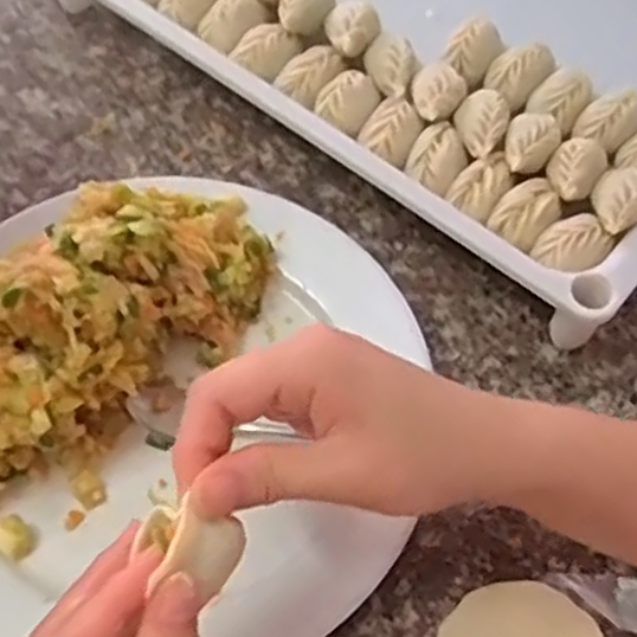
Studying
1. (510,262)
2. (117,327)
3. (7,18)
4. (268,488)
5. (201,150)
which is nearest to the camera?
(268,488)

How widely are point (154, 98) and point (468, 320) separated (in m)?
0.22

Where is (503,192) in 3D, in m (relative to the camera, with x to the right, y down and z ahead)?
(0.091, -0.061, 0.431)

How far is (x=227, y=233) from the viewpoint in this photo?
42.5cm

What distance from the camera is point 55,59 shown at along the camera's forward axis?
52.8cm

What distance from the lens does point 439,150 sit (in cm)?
44.1

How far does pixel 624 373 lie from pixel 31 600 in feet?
0.97

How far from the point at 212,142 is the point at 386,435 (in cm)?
26.4

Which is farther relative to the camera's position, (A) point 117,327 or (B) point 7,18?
(B) point 7,18

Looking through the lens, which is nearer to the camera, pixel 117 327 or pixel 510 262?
pixel 117 327

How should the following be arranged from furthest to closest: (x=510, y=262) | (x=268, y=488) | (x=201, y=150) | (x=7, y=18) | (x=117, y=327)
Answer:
1. (x=7, y=18)
2. (x=201, y=150)
3. (x=510, y=262)
4. (x=117, y=327)
5. (x=268, y=488)

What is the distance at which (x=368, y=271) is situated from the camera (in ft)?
1.40

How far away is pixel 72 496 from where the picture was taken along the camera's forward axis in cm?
38.7

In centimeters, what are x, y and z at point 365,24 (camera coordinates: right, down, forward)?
(2.5, -15.3, 47.5)

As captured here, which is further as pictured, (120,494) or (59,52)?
(59,52)

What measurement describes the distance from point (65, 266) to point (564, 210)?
0.789 ft

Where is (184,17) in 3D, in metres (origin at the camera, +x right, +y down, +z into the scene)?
(-0.072, -0.161, 0.493)

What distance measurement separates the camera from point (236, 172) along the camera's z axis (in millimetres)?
487

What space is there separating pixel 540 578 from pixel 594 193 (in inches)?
7.49

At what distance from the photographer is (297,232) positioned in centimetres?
44.4

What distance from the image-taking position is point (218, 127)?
0.51 m

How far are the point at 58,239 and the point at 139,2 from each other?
177mm

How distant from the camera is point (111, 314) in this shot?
363 millimetres
